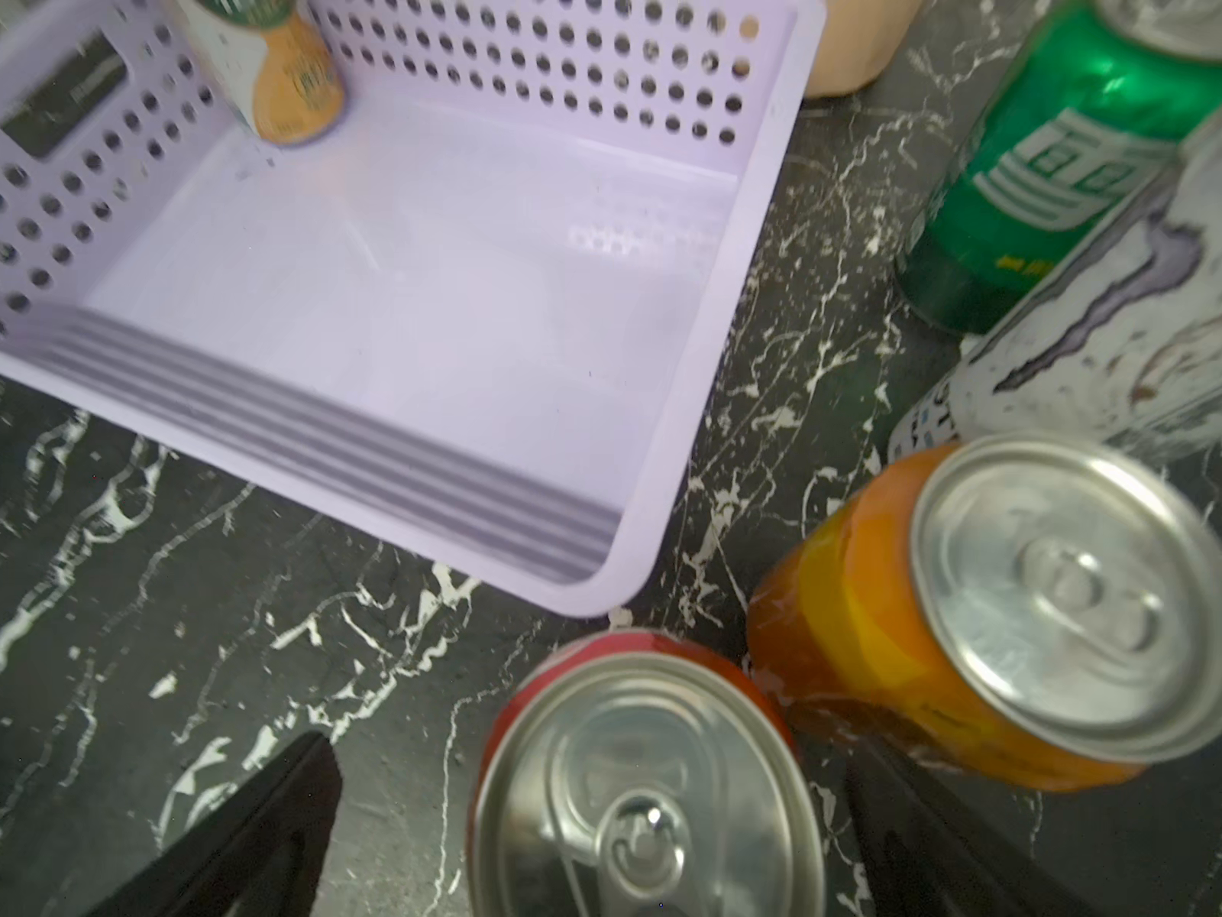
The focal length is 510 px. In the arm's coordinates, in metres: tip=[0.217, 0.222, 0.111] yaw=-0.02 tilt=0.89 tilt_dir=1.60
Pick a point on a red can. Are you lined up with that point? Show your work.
Red can: pixel (644, 795)
Going straight down, the gripper lands at: (595, 758)
Offset right in the image ≈ 0.009 m
Offset up in the image ≈ -0.005 m
Image right, in the arm's axes = (cos(yaw), sin(yaw)) = (cos(-0.02), sin(-0.02)) = (1.000, -0.020)
Image up, in the arm's axes = (-sin(yaw), cos(yaw)) = (0.020, 1.000)
Move = offset right · image right + offset up · image up = 0.009 · (1.000, -0.020) + (-0.005) · (0.020, 1.000) = (0.009, -0.005) m
Goal = tip + move = (0.217, 0.222) + (0.009, -0.005) = (0.226, 0.217) m
Length of the move = √(0.009² + (-0.005)²) = 0.010 m
Lined up (within 0.02 m)? 0.010 < 0.02, so yes
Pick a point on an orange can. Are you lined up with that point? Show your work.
Orange can: pixel (993, 619)
Going straight down, the gripper lands at: (595, 758)
Offset right in the image ≈ 0.072 m
Offset up in the image ≈ 0.021 m
Image right, in the arm's axes = (cos(yaw), sin(yaw)) = (cos(-0.02), sin(-0.02)) = (1.000, -0.020)
Image up, in the arm's axes = (-sin(yaw), cos(yaw)) = (0.020, 1.000)
Move = offset right · image right + offset up · image up = 0.072 · (1.000, -0.020) + 0.021 · (0.020, 1.000) = (0.072, 0.020) m
Goal = tip + move = (0.217, 0.222) + (0.072, 0.020) = (0.289, 0.242) m
Length of the move = √(0.072² + 0.020²) = 0.075 m
Lined up (within 0.02 m)? 0.075 ≥ 0.02, so no
